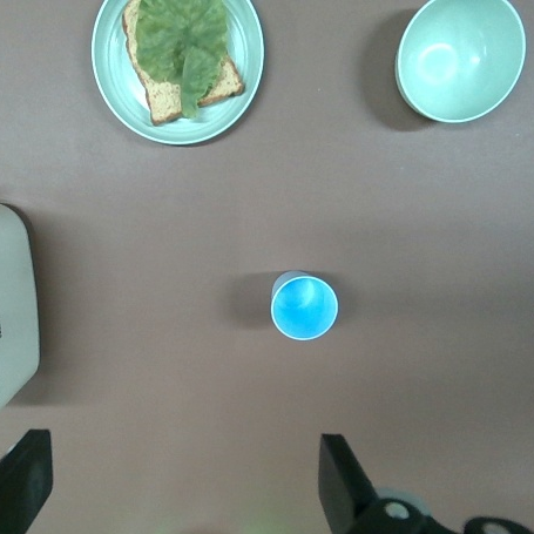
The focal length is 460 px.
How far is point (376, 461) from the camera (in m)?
0.667
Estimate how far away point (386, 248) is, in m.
0.593
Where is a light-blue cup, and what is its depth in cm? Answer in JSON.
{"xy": [303, 302], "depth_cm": 59.3}
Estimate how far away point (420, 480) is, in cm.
67.3
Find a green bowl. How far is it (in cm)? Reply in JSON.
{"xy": [460, 58], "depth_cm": 52.7}
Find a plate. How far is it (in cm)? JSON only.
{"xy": [119, 82], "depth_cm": 54.2}
